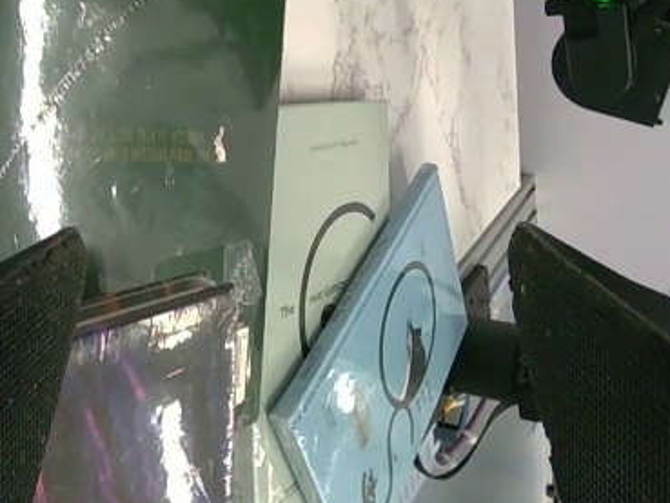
Q1. would 100 mm of forward travel leave the gripper short of the blue book seen at (x=353, y=414)
A1. No.

Q2. is the blue book seen at (x=353, y=414) left of the jaws
A2. No.

Q3. Which side of the fingers is the dark green book seen at (x=111, y=57) on, and how far over?
A3. Left 56 mm.

Q4. Is the dark green book seen at (x=111, y=57) still farther away than 50 mm along the line the tool tip is pointing?
A4. Yes.

Q5. I'm aiming for the teal book seen at (x=333, y=151): left or right from here?
A5. Right.

Q6. What distance along the pointing axis separates the jaws from the teal book seen at (x=333, y=151)?
A6. 166 mm.

